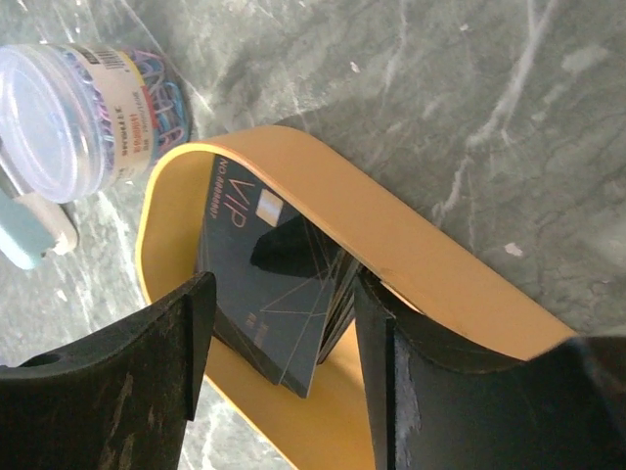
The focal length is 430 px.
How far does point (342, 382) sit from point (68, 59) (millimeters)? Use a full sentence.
Measured in 3D, the distance from point (68, 59) to point (342, 382) is 169 mm.
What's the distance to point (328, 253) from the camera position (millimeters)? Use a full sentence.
Measured from the camera, point (328, 253) is 141 mm away.
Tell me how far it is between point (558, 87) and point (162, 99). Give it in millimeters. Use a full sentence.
The estimated distance from point (162, 99) to point (558, 87) is 142 mm.
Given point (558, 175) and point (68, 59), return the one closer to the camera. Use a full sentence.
Looking at point (558, 175) and point (68, 59), what sits nearer the lens is point (558, 175).
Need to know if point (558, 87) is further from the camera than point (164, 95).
no
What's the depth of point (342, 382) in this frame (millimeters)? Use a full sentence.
The estimated depth of point (342, 382) from the camera is 189 mm.
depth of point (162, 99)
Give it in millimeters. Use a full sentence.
Along the camera's viewing axis, point (162, 99) is 174 mm out.
